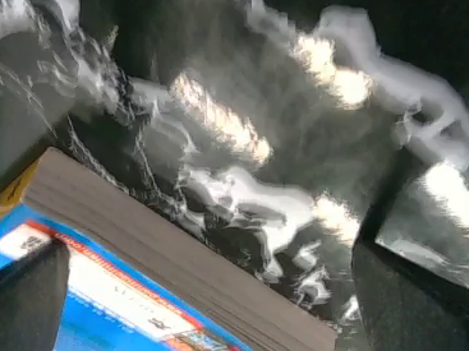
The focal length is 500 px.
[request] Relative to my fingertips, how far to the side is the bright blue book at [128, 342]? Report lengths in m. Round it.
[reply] 0.03 m to the left
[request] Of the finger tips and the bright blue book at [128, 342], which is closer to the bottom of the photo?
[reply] the bright blue book at [128, 342]
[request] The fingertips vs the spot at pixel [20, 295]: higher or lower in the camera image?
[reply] higher
